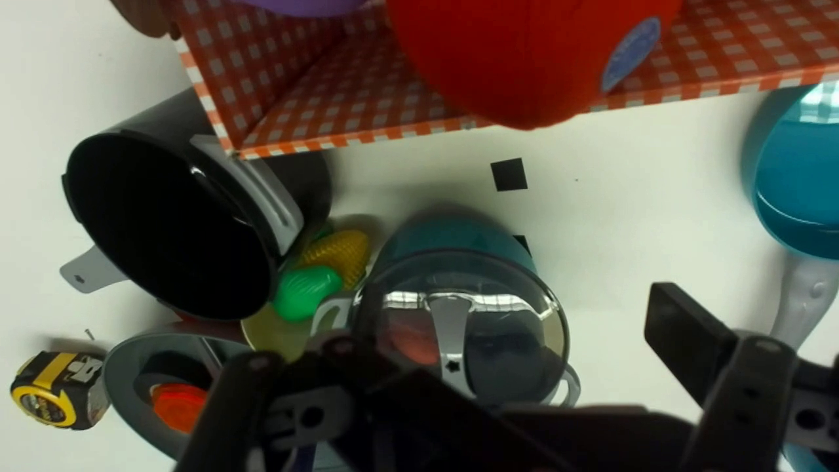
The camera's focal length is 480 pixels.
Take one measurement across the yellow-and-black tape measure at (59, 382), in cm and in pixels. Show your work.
Real size ≈ 7.5 cm
Edge pixels: (58, 428), (61, 351)
Size in the image = √((61 - 58)² + (428 - 351)²) = 77 px
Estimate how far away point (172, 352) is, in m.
0.400
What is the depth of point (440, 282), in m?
0.234
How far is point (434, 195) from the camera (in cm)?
30.2
